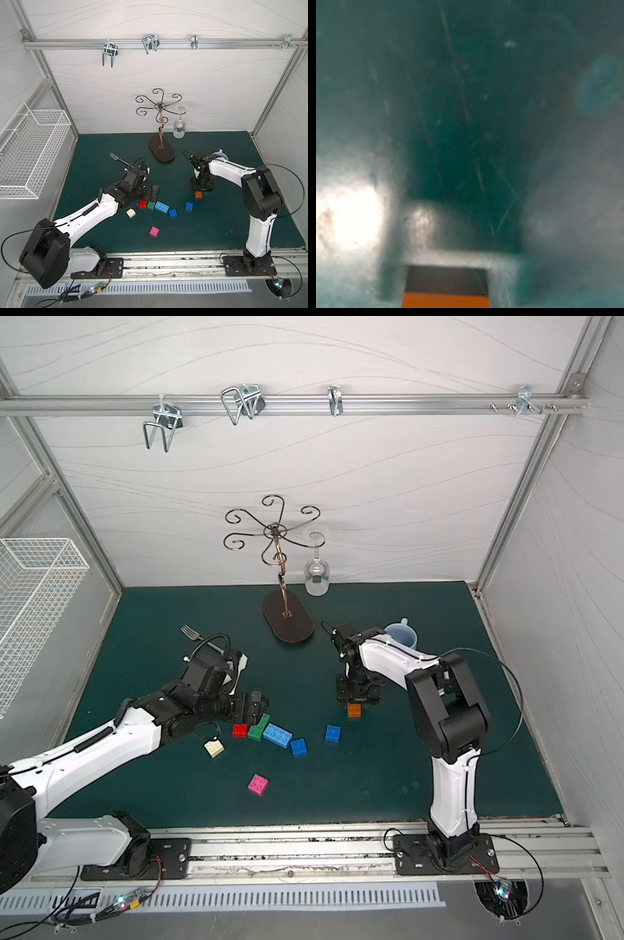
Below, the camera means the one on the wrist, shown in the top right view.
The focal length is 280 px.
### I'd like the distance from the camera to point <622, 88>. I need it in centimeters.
8.3

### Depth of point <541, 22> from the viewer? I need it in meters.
0.076

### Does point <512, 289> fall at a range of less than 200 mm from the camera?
yes

